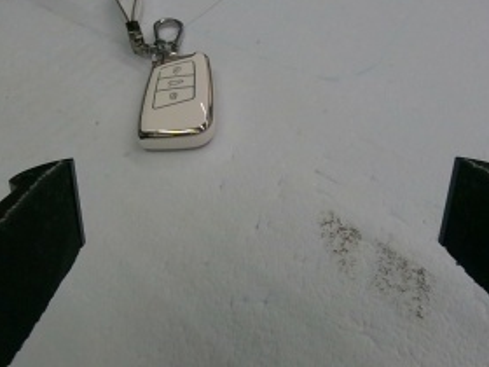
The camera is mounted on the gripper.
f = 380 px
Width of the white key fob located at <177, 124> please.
about 3.6 centimetres
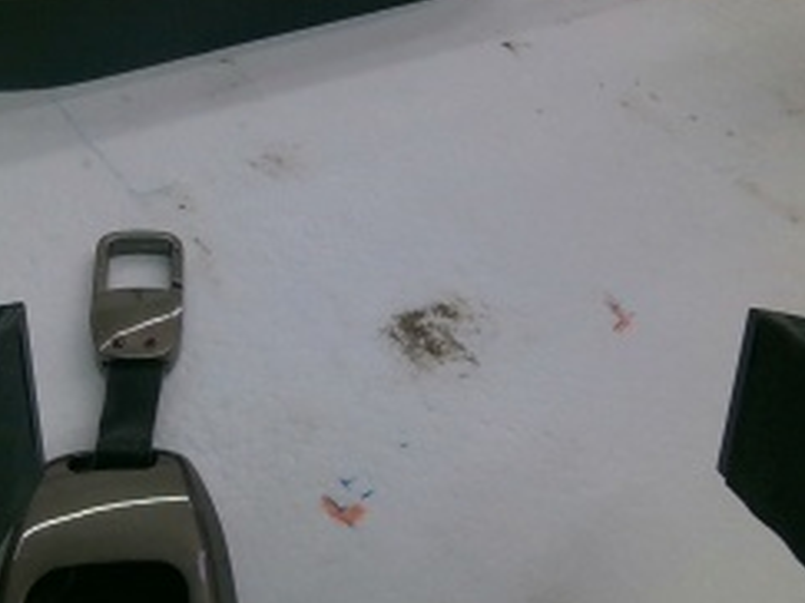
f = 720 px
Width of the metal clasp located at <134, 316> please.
about 2.0 centimetres
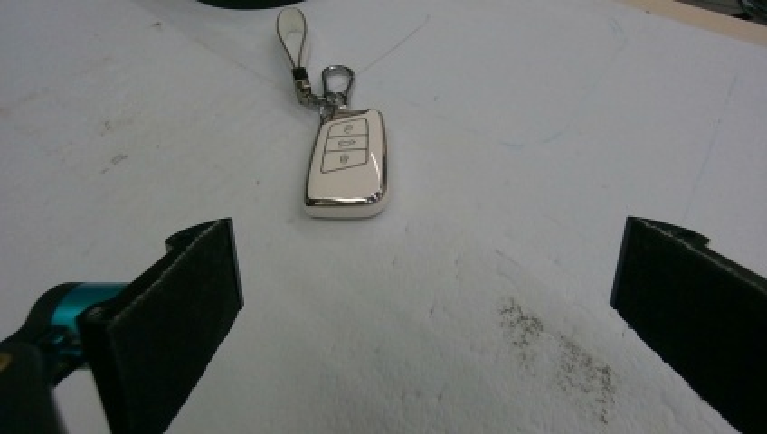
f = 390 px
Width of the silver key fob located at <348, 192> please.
about 3.7 centimetres
